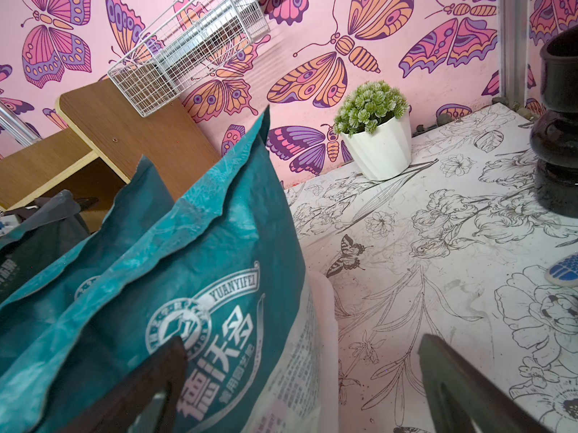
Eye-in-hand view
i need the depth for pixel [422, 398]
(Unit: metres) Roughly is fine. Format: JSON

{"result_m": 0.24}

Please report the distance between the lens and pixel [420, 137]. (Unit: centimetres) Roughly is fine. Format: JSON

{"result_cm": 55}

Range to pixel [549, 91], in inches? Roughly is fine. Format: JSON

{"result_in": 9}

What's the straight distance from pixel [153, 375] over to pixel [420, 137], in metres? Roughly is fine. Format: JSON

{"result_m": 0.63}

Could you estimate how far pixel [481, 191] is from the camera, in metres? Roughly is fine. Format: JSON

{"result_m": 0.37}

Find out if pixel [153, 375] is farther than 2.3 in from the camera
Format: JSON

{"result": true}

